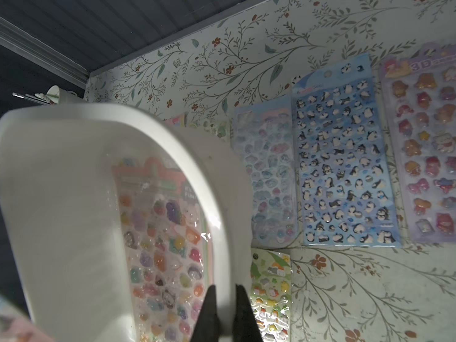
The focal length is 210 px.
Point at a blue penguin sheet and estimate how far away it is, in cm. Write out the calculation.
Location: (345, 185)
Opposite edges: (325, 67), (353, 244)
Apparent size = √((353 - 325)² + (244 - 67)²) = 179 px
Real size ≈ 21.7 cm
Distance = focal length · real size / apparent size = 210 · 21.7 / 179 = 25.5 cm
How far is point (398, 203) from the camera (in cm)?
22.0
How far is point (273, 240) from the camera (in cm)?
27.9
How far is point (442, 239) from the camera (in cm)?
19.8
